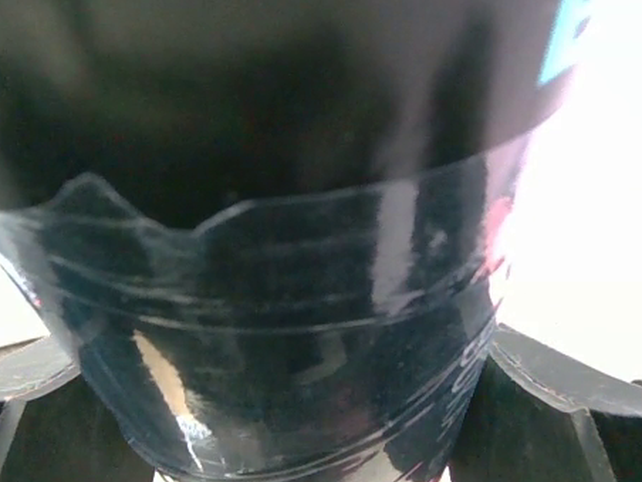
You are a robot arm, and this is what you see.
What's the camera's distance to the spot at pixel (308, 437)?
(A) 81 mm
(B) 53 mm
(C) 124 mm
(A) 81 mm
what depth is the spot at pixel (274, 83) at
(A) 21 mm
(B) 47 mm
(B) 47 mm
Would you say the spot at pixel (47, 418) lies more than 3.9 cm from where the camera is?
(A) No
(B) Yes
(B) Yes
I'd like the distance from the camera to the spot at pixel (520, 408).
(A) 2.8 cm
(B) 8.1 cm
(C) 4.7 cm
(B) 8.1 cm
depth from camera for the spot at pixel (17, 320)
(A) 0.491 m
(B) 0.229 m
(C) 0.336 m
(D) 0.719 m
(D) 0.719 m
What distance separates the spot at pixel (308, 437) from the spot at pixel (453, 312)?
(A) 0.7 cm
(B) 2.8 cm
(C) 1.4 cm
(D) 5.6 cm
(B) 2.8 cm
